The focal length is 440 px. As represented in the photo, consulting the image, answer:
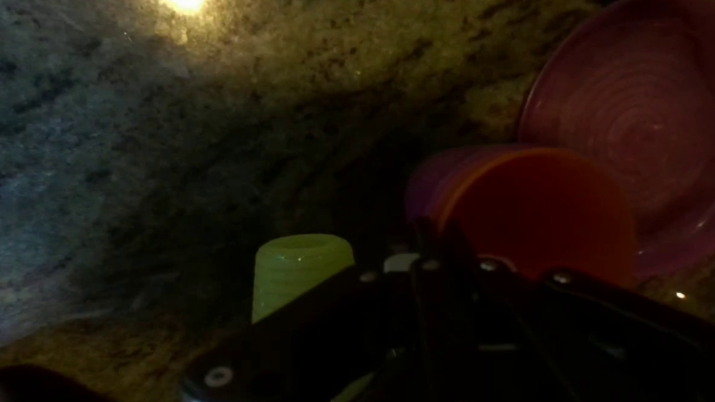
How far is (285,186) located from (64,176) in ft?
0.429

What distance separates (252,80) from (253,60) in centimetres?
1.2

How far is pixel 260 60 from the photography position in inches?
10.49

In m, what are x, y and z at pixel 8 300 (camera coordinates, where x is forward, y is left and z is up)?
(0.274, 0.218, -0.062)

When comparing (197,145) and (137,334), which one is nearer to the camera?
(197,145)

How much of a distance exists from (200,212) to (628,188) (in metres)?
0.296

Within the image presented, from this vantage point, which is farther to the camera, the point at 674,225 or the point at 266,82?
the point at 674,225

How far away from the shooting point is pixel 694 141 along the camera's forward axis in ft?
1.042

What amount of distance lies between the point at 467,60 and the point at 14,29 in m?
0.263

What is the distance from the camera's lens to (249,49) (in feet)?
0.867

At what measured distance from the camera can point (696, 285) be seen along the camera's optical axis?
361 millimetres

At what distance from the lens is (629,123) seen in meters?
0.308

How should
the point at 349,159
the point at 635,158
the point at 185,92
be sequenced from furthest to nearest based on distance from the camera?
the point at 635,158, the point at 349,159, the point at 185,92

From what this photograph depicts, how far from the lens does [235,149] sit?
276 mm

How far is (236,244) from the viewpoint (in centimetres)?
28.9

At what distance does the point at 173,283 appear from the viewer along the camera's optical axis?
0.947 feet

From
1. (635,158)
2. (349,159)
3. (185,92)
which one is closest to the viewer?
(185,92)

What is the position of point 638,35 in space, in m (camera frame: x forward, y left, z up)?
(0.293, -0.183, 0.108)

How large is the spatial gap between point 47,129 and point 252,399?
9.75 inches

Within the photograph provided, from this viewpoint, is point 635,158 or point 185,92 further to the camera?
point 635,158

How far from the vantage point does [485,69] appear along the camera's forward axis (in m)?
0.290

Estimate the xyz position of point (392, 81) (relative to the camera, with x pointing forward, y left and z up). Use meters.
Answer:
(0.282, -0.022, 0.076)

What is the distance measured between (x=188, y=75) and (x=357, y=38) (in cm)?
10.3
